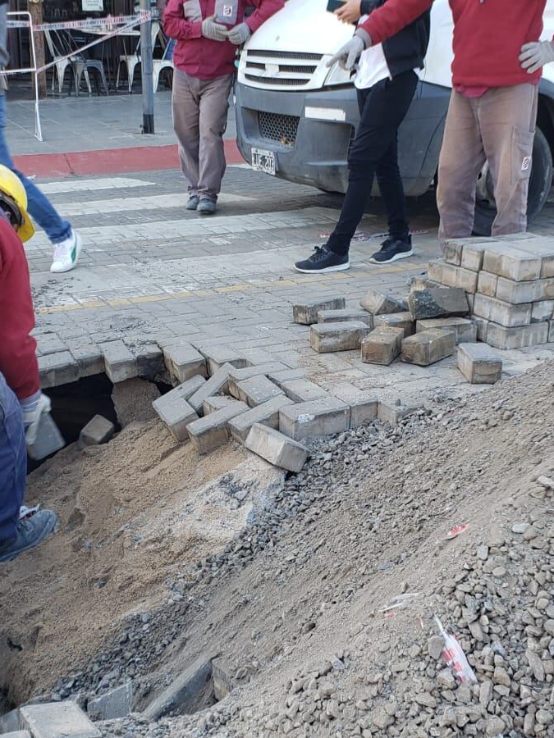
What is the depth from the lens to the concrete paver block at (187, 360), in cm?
469.1
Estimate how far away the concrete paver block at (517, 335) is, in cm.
484.4
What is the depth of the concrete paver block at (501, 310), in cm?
477.7
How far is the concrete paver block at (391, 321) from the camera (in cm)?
491.8
